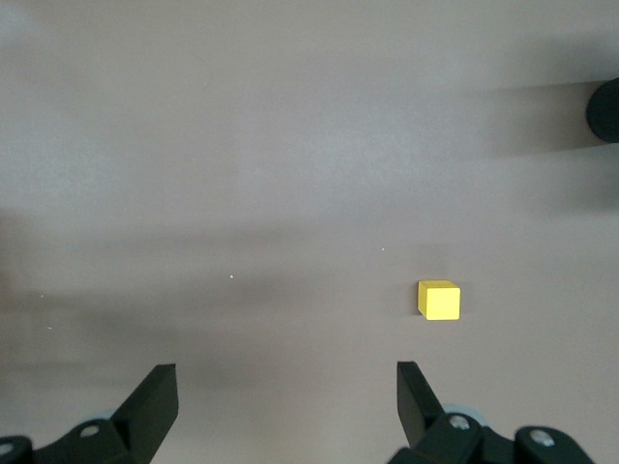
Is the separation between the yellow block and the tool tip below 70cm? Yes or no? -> yes
